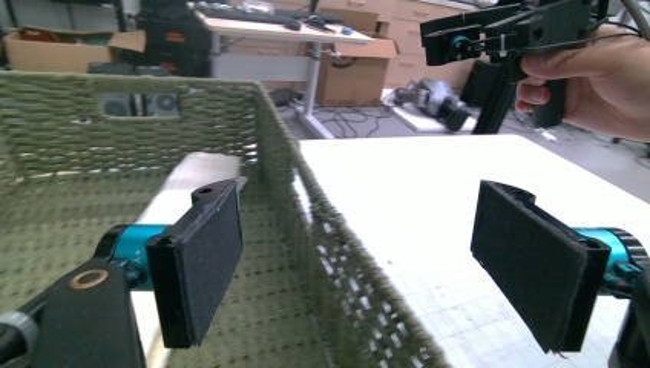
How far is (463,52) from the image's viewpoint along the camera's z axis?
253mm

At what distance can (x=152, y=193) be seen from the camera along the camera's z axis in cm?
37.3

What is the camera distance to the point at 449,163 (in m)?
0.57

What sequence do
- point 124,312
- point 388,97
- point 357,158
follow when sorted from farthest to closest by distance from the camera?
1. point 388,97
2. point 357,158
3. point 124,312

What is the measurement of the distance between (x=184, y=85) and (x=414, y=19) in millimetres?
2888

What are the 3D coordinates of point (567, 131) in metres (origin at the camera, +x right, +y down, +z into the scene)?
(2.208, -0.483, 3.004)

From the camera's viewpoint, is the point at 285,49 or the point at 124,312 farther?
the point at 285,49

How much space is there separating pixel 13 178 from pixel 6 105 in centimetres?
7.4

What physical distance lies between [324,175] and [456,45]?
265 millimetres

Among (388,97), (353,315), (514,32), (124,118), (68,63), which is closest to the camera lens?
(353,315)

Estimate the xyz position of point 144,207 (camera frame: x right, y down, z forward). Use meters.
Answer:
(-0.192, 0.025, 0.353)

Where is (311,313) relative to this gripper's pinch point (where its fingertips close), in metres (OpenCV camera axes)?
(-0.021, 0.101, 0.165)

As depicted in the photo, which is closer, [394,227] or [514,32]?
[514,32]

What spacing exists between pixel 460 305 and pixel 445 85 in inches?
106.99

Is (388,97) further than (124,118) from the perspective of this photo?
Yes

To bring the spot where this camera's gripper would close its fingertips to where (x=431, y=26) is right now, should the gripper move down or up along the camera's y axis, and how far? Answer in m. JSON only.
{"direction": "up", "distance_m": 0.135}

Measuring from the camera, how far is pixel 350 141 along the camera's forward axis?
589 mm

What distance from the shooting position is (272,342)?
0.831 feet

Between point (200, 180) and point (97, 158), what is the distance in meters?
0.12

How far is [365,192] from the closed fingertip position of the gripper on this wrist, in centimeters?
34.6

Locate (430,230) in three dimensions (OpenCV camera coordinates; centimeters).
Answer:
(12.8, 5.7, 40.6)

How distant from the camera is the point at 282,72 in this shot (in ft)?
6.54

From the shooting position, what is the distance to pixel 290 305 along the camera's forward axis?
283 mm

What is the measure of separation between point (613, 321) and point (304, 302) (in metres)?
0.31

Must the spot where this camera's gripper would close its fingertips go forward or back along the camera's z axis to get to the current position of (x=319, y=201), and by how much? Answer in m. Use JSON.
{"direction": "forward", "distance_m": 0.114}

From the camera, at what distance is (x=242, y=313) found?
0.27 metres

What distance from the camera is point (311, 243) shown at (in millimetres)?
244
